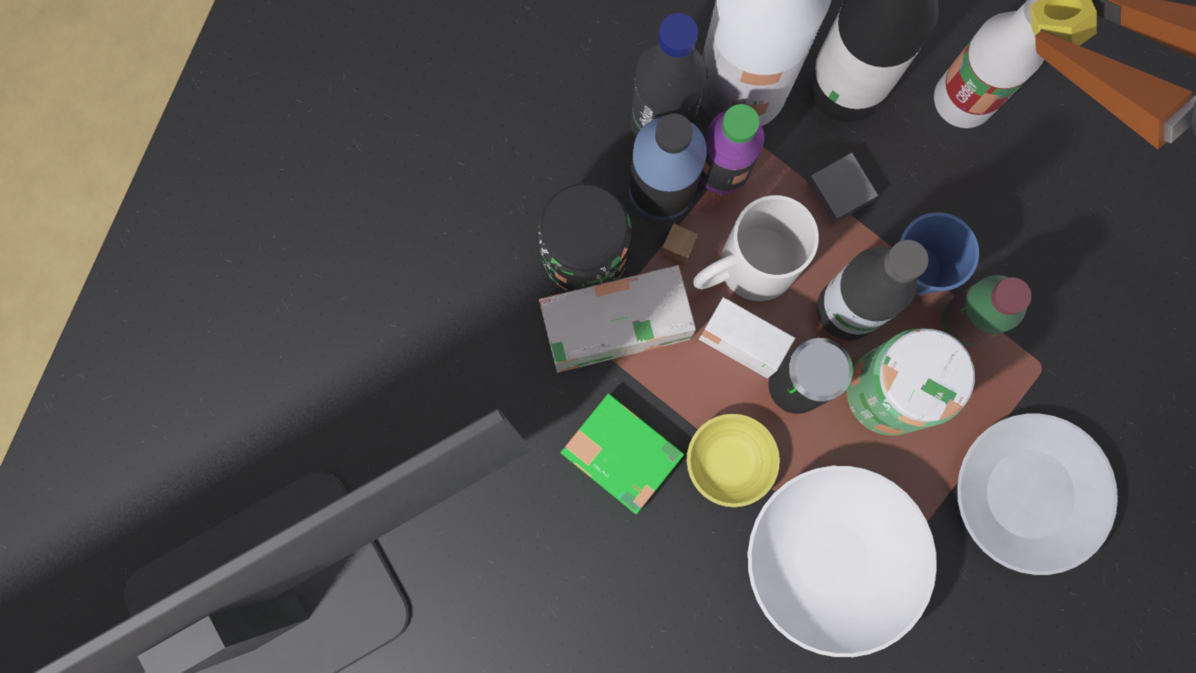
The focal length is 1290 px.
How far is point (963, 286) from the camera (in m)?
1.22
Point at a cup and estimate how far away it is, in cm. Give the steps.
Position in the image: (944, 251)
Edges: (930, 213), (952, 289)
Apparent span = √((952 − 930)² + (289 − 213)²) = 79 px
Real span ≈ 7.2 cm
Distance = focal length × real span / apparent span = 1290 × 7.2 / 79 = 117.6 cm
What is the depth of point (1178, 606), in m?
1.18
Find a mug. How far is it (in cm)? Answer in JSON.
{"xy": [765, 246], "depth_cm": 121.7}
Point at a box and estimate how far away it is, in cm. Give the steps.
Position in the image: (618, 318)
Edges: (548, 336), (688, 301)
Apparent span = √((688 − 548)² + (336 − 301)²) = 144 px
Real span ≈ 12.8 cm
Distance = focal length × real span / apparent span = 1290 × 12.8 / 144 = 114.7 cm
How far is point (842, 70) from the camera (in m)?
1.13
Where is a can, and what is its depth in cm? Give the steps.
Position in the image: (811, 376)
Edges: (796, 349), (823, 403)
Apparent span = √((823 − 796)² + (403 − 349)²) = 60 px
Real span ≈ 5.0 cm
Distance = focal length × real span / apparent span = 1290 × 5.0 / 60 = 107.5 cm
